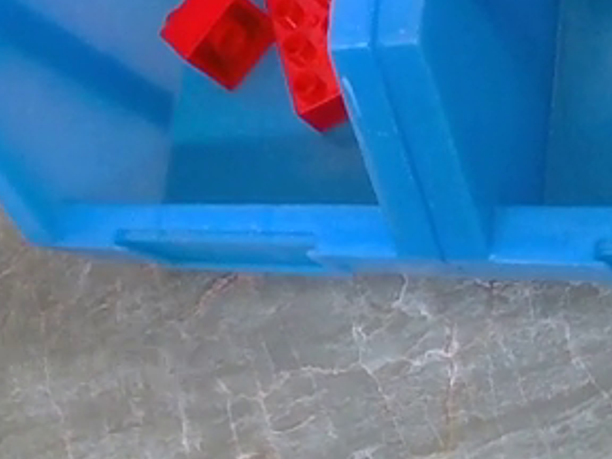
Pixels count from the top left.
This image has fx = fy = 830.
If I'm looking through this camera, how far away is point x=366, y=154?
Answer:
Depth: 8.0 inches.
Which is the more distant of point x=440, y=60 and point x=504, y=277?
Answer:
The more distant is point x=504, y=277.
Determine whether point x=324, y=419 or point x=483, y=219 is closer to the camera.
Answer:
It's point x=483, y=219.
Work out which of point x=519, y=200 and point x=103, y=213 is closer to the camera.
Answer:
Point x=519, y=200 is in front.
I'm wondering how far point x=103, y=213 is from point x=324, y=419.
Answer:
Close to 4.1 inches.
